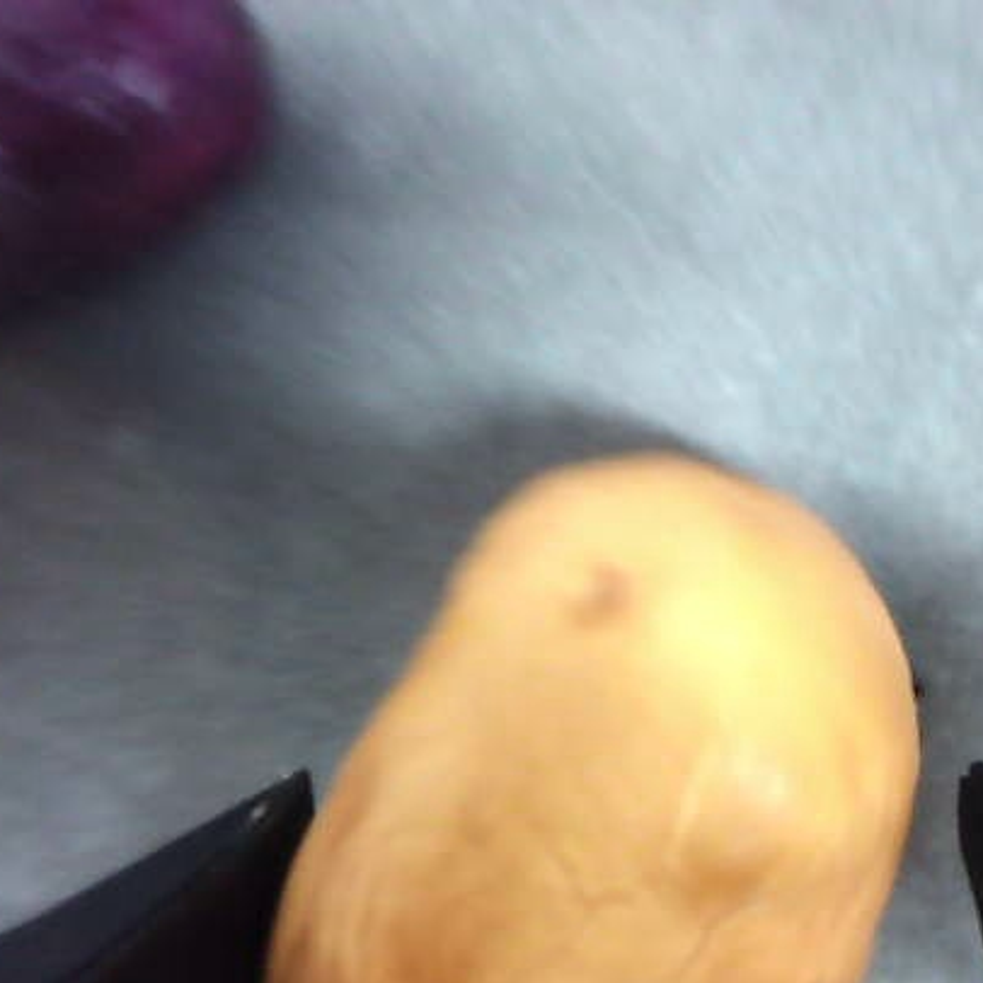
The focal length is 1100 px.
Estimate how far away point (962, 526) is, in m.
0.15
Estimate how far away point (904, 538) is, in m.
0.15
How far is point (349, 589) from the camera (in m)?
0.16
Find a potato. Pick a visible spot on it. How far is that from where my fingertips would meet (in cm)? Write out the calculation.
Where the fingertips would meet: pixel (639, 805), depth ~ 13.3 cm
Potato: pixel (601, 821), depth ~ 9.5 cm
Forward = object depth - fingertip depth = 9.5 - 13.3 = -3.8 cm
Right of the fingertips ~ -0.3 cm
Down from the fingertips ~ -0.6 cm
Straight-line distance = sqrt(forward**2 + right**2 + down**2) = sqrt((-3.8)**2 + (-0.3)**2 + (-0.6)**2) = 3.9 cm
